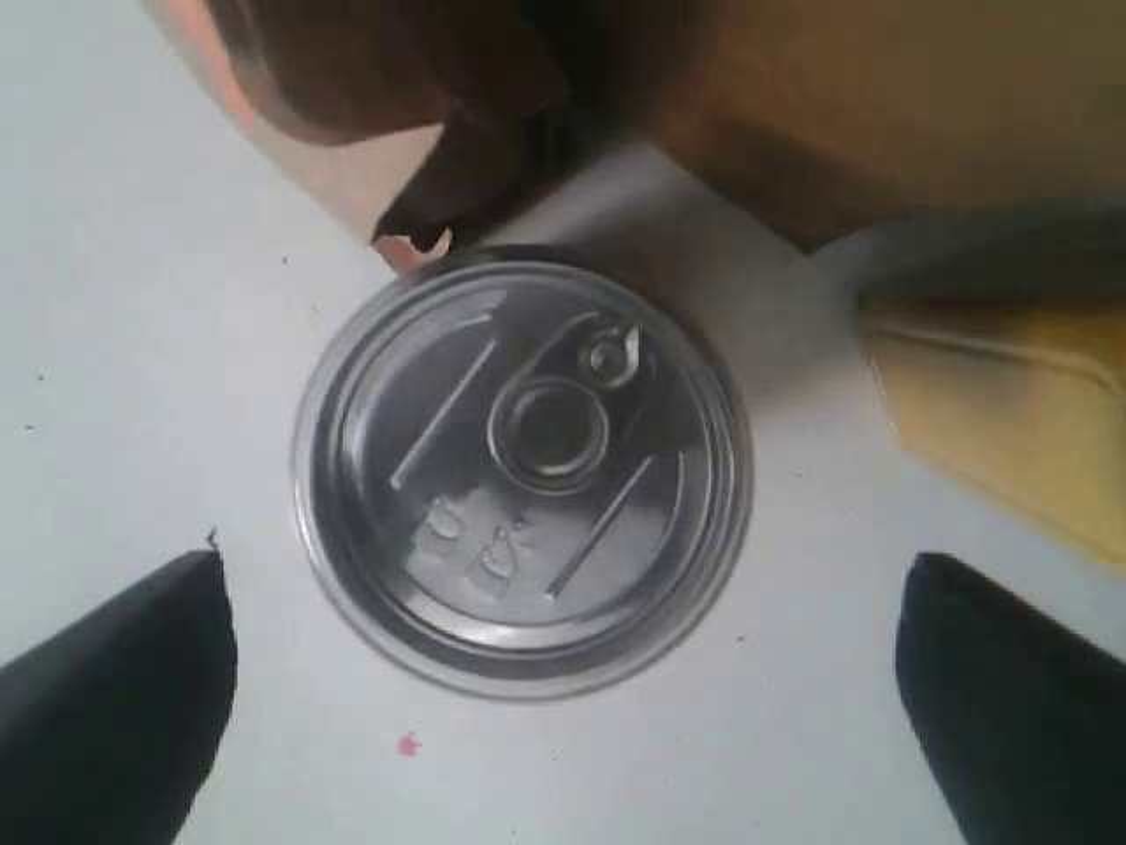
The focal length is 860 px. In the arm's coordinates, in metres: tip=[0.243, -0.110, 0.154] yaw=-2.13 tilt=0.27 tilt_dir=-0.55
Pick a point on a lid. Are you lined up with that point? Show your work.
Lid: at (521, 469)
Spot straight below the gripper: (570, 551)
Offset right in the image: about -0.008 m
Offset up in the image: about 0.014 m
Image right, in the arm's axes = (cos(yaw), sin(yaw)) = (cos(-2.13), sin(-2.13)) = (-0.531, -0.848)
Image up, in the arm's axes = (-sin(yaw), cos(yaw)) = (0.848, -0.531)
Move = offset right * image right + offset up * image up = -0.008 * (-0.531, -0.848) + 0.014 * (0.848, -0.531) = (0.016, -0.001) m
New position = tip + move = (0.243, -0.110) + (0.016, -0.001) = (0.259, -0.111) m
Distance to move = sqrt(0.016^2 + (-0.001)^2) = 0.016 m
Lined up (within 0.02 m)? 0.016 < 0.02, so yes
